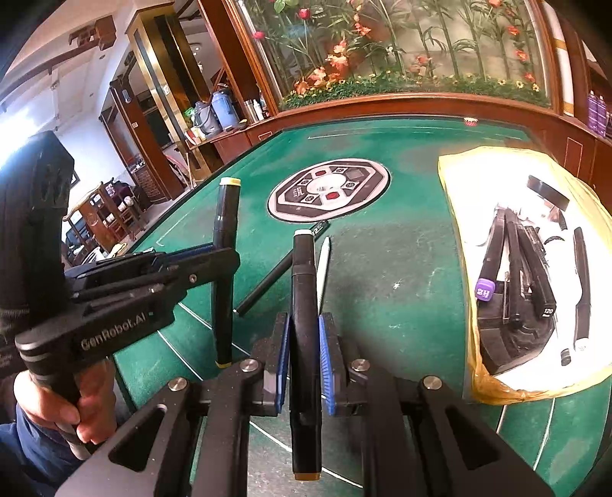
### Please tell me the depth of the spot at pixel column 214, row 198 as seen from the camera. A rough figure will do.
Its depth is about 479 mm.

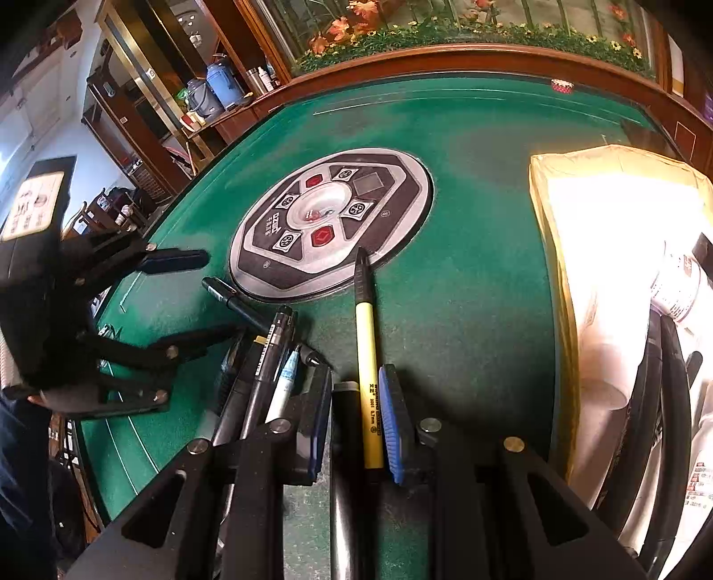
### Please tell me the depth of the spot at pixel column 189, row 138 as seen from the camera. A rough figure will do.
Its depth is about 1602 mm.

